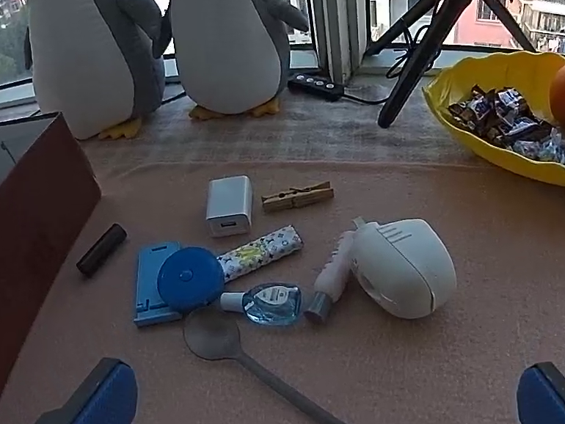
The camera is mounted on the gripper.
Q1. If you pan a magnifier upward starting at the photo's bottom edge, which of the white charger cube at (x=231, y=195) or the round blue tape measure does it pass over first?
A1. the round blue tape measure

Q2. If the photo is rotated 90 degrees clockwise, which ends up farther right: the white charger cube at (x=231, y=195) or the round blue tape measure?
A2. the white charger cube

